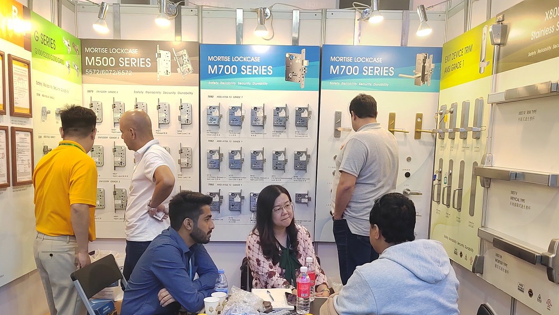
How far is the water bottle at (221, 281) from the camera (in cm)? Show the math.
Opposite edges: (223, 269), (218, 291)
Actual span ≈ 11.5 cm
Apparent span = √((223 − 218)² + (291 − 269)²) = 23 px
Focal length ≈ 510 px
Depth = focal length × actual span ÷ apparent span = 510 × 11.5 ÷ 23 = 255.0 cm
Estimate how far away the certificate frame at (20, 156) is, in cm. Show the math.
Opposite edges: (21, 127), (23, 184)
Actual span ≈ 34.8 cm
Apparent span = √((23 − 21)² + (184 − 127)²) = 57 px
Depth = focal length × actual span ÷ apparent span = 510 × 34.8 ÷ 57 = 311.4 cm
